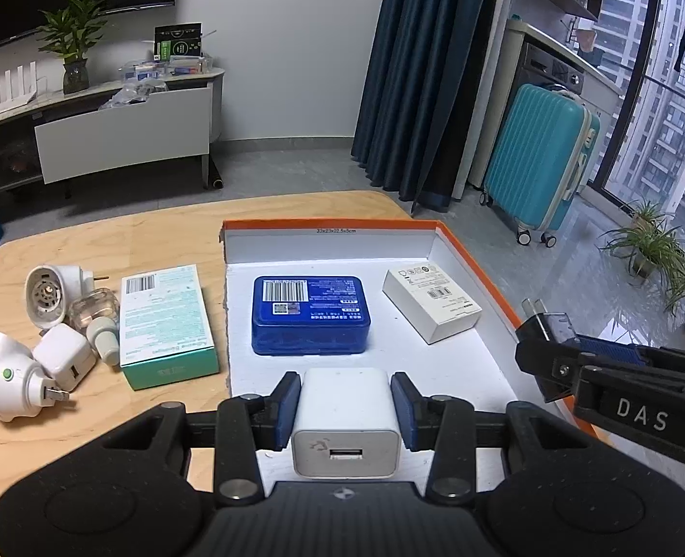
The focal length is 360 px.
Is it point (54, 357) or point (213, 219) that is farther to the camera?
point (213, 219)

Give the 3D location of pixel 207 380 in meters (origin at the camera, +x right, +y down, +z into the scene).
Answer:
(-0.096, 0.071, 0.236)

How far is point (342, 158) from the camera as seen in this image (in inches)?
66.33

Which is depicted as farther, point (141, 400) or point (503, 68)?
point (503, 68)

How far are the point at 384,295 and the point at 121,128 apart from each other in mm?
1015

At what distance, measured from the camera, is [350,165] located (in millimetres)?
1624

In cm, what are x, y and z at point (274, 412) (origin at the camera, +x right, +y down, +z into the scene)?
(-2.1, 4.0, 10.3)

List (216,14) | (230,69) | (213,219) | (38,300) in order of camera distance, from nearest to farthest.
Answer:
(38,300)
(213,219)
(216,14)
(230,69)

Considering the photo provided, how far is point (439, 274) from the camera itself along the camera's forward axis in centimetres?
33.2

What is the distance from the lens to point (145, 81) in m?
0.912

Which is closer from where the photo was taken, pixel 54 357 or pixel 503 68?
pixel 54 357

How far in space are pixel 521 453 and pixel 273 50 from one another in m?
1.637

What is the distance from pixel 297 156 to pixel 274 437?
5.421 feet

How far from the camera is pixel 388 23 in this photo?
1.225 m

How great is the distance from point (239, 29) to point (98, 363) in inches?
58.16

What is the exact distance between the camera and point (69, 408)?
0.192m

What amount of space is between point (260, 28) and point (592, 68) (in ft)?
5.723

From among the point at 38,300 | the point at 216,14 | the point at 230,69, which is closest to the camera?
the point at 38,300

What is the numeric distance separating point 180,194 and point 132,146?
0.973ft

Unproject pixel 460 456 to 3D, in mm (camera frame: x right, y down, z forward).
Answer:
(25, 37, 66)

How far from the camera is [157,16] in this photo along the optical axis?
1008 millimetres

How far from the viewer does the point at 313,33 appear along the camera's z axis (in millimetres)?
1308

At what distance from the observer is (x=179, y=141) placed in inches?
39.66
